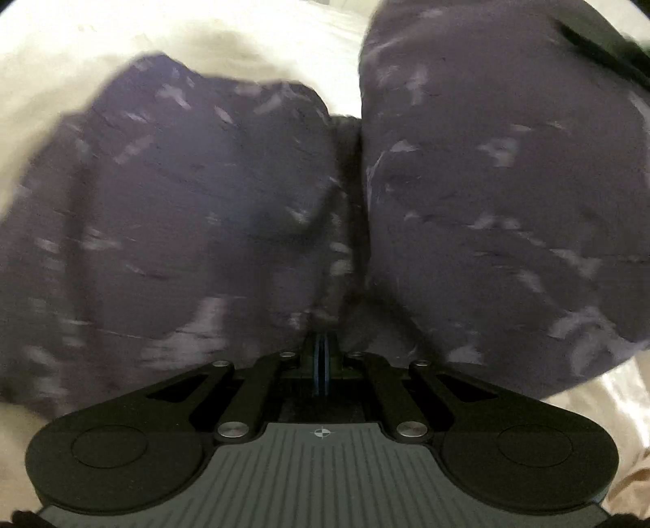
measured depth of pixel (296, 34):
436 mm.
depth excess of pixel (216, 40) over pixel (482, 440):
228 mm.
pixel (180, 52) depth:
226 mm.
dist pixel (482, 440) to pixel (296, 34):
621 mm.
nearest to cam (pixel (258, 375)|pixel (190, 36)):
Pixel (258, 375).
range to pixel (232, 20):
349 mm.
